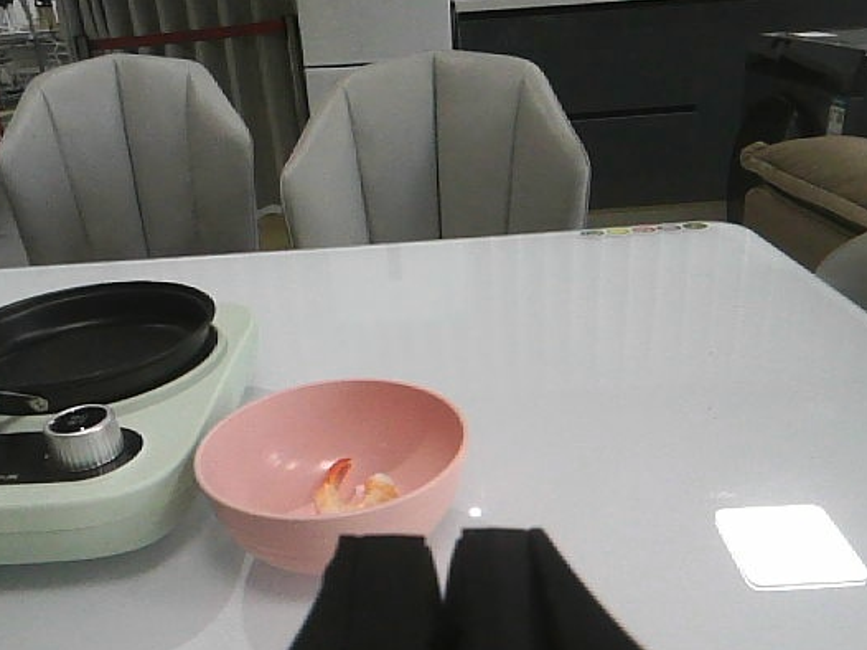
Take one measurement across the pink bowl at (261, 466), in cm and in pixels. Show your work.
Real size ≈ 12.7 cm
Opposite edges: (217, 511), (462, 423)
Size in the image = sqrt((462 - 217)^2 + (511 - 423)^2) = 260 px
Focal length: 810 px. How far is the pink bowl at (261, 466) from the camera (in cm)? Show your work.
Distance = focal length * real size / size in the image = 810 * 12.7 / 260 = 39.6 cm
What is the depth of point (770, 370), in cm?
56.4
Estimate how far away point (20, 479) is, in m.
0.381
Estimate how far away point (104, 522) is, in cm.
37.0
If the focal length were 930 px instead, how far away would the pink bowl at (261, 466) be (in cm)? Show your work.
Distance = focal length * real size / size in the image = 930 * 12.7 / 260 = 45.4 cm
